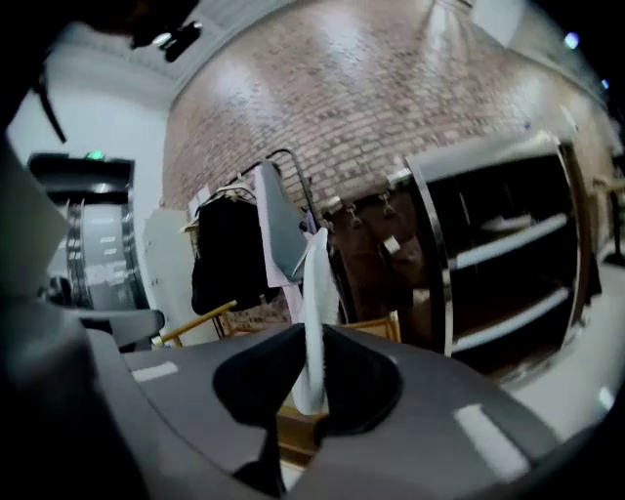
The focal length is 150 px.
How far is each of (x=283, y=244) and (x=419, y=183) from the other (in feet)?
1.486

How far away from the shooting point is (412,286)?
0.381m

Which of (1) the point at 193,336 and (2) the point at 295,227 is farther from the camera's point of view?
(1) the point at 193,336

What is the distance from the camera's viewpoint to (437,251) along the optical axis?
0.331 meters

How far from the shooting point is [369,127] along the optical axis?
2.428 ft

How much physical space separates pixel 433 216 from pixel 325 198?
66.0cm

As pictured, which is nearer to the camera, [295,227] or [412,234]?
[412,234]

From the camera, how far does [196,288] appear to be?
95.5cm

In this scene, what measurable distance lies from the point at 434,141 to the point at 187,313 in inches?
100.51

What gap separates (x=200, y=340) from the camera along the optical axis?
122.1cm

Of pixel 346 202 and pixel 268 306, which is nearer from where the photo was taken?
pixel 346 202

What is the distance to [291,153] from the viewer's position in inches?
28.21

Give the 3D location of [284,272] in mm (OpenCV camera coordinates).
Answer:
(-99, 81, 492)

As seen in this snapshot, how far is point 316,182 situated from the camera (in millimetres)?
903

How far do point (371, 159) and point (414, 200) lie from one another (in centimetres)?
55.5

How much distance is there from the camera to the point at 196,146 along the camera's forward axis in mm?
1318

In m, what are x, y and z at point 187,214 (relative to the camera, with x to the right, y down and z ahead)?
(-1.535, -0.425, 1.452)
